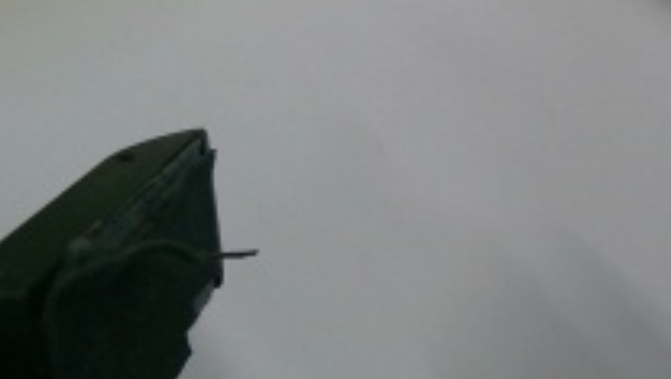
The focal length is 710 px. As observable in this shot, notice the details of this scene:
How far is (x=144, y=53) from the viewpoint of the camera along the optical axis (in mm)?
192

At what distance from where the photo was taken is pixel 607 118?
156mm

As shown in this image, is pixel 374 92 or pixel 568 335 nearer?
pixel 568 335

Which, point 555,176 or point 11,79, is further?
point 11,79

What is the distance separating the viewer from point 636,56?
0.532 ft

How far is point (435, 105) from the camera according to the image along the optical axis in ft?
0.547

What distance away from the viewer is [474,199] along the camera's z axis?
0.153 metres

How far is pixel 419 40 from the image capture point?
177 millimetres

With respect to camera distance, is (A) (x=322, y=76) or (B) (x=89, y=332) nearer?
(B) (x=89, y=332)

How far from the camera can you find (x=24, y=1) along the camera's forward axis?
21.0 cm

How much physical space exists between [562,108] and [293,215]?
0.218ft

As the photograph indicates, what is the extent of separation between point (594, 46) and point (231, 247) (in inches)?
3.86

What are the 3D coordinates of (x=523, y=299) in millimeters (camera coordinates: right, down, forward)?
(38, 22, 141)

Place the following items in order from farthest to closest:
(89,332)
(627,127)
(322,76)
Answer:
(322,76) > (627,127) > (89,332)

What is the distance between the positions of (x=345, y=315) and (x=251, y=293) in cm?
2.1

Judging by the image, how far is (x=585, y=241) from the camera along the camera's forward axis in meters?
0.144

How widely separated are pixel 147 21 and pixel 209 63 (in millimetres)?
25

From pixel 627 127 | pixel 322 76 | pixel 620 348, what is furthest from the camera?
pixel 322 76

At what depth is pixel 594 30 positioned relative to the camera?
16.8 centimetres

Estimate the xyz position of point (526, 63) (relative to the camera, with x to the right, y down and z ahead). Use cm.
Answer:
(4.7, -3.1, 16.7)

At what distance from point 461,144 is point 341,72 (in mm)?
37

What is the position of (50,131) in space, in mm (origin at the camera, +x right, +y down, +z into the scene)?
(-68, -15, 186)
